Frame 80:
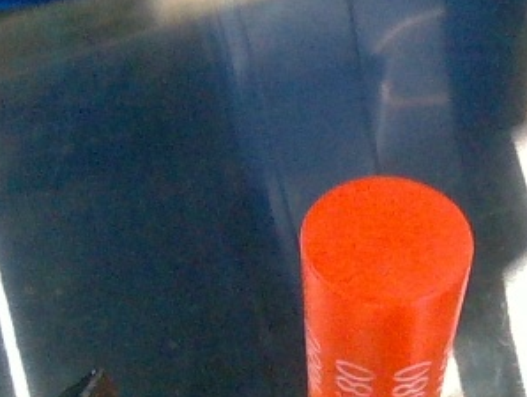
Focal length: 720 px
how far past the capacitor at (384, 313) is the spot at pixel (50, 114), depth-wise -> 221 millimeters
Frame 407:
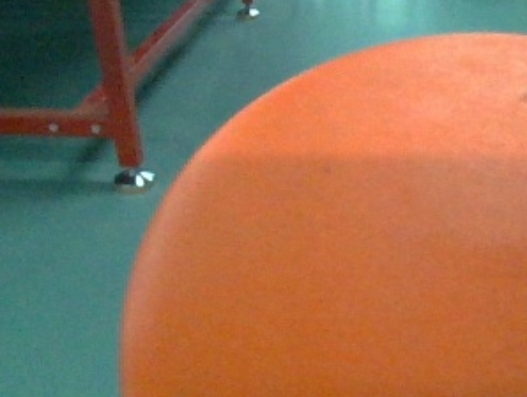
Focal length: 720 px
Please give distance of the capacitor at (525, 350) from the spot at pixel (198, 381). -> 29 millimeters
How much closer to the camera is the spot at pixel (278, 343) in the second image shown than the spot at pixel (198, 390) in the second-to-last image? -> 198 millimeters
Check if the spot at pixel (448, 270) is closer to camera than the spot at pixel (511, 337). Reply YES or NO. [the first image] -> YES
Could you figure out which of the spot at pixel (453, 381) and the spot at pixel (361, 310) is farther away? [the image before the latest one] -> the spot at pixel (453, 381)
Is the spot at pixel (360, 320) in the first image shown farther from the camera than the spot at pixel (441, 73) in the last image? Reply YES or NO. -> YES
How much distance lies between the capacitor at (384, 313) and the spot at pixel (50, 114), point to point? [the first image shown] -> 275 millimeters
